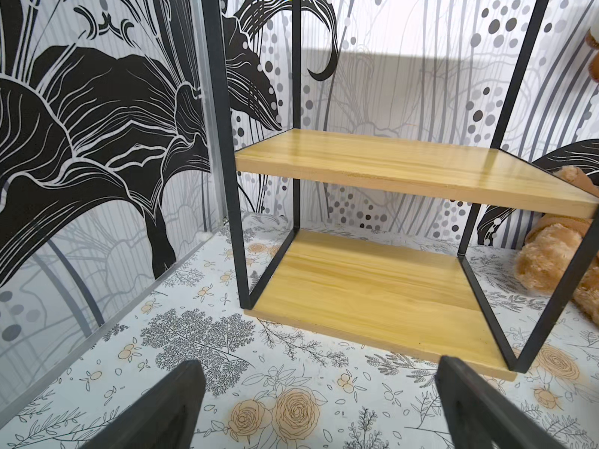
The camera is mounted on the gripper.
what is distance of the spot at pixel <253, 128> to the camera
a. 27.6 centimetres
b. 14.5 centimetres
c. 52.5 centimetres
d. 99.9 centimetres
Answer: c
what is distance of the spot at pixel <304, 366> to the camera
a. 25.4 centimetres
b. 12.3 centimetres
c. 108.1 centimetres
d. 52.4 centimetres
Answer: a
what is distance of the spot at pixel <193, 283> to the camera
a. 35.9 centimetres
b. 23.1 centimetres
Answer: a
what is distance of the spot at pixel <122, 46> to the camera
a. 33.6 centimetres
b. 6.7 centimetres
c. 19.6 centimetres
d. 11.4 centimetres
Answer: a
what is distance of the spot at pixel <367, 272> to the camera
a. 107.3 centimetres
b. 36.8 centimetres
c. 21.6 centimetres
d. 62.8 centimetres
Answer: b
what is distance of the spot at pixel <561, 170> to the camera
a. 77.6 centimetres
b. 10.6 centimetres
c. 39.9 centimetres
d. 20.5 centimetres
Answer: c
